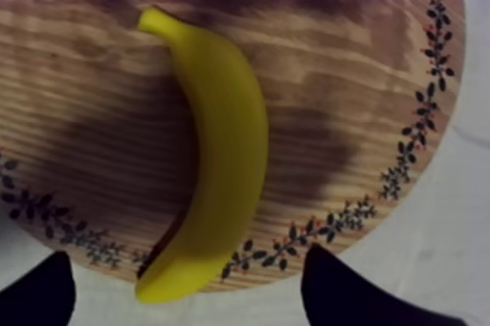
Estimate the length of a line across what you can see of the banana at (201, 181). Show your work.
True size ≈ 12.5 cm
Opposite edges: (201, 288), (203, 28)
Size in the image = √((203 - 201)² + (288 - 28)²) = 260 px
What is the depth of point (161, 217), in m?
0.198
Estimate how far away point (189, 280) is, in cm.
17.8
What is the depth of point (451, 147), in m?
0.212
